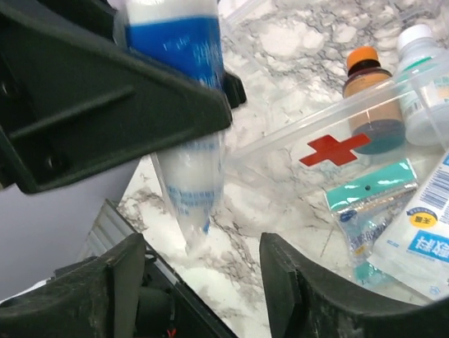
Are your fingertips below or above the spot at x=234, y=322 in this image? above
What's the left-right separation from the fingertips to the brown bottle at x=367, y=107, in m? right by 0.103 m
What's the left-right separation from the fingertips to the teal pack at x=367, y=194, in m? right by 0.146 m
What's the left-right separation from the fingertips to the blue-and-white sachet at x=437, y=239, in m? right by 0.166 m
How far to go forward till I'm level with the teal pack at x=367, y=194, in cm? approximately 10.8 cm
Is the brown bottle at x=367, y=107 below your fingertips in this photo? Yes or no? no
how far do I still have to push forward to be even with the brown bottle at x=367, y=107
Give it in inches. approximately 3.6 in
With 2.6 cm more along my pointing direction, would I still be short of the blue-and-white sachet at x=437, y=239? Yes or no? yes
